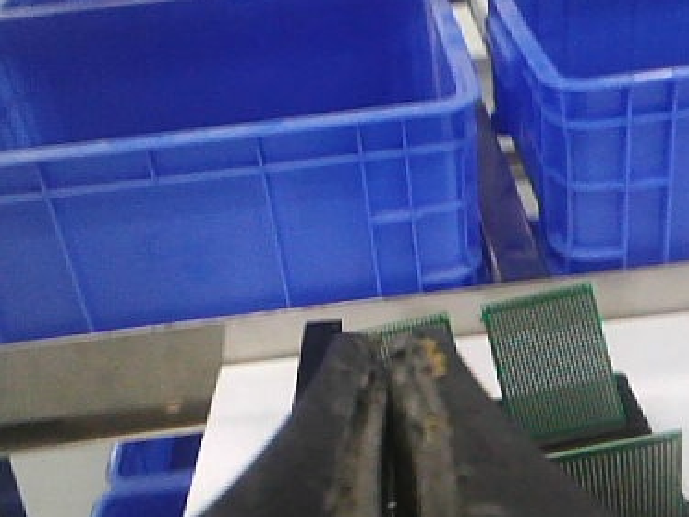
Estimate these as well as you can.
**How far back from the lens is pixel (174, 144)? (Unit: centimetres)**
about 57.1 centimetres

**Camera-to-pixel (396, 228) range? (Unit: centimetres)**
about 61.3 centimetres

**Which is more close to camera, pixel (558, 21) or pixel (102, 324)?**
pixel (102, 324)

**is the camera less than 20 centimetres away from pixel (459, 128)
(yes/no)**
no

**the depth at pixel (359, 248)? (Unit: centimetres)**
about 62.3 centimetres

